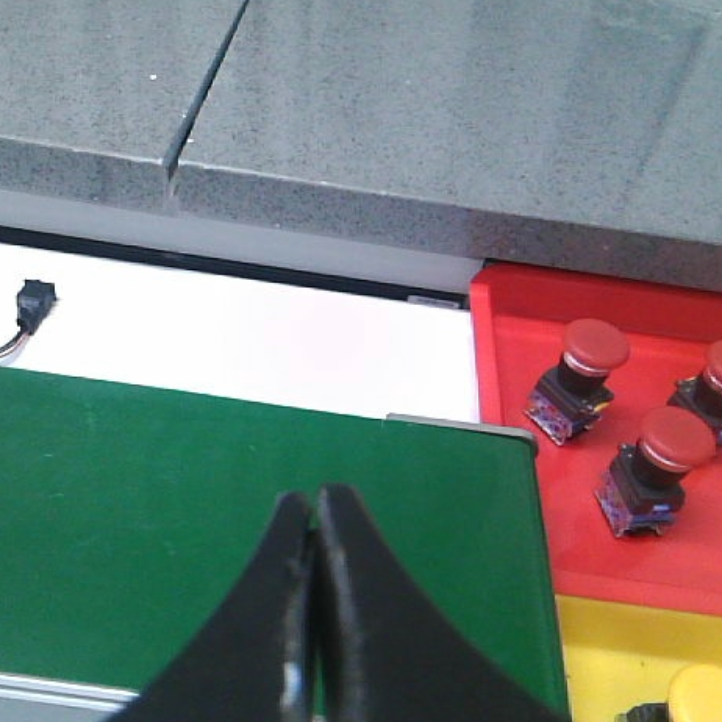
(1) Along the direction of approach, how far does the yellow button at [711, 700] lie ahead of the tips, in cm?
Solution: Approximately 13.4 cm.
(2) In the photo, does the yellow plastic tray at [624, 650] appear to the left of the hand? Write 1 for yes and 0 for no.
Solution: 0
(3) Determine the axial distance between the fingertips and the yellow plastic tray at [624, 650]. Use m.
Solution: 0.212 m in the pointing direction.
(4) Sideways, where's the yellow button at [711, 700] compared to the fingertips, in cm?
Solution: Looks like 15.1 cm to the right.
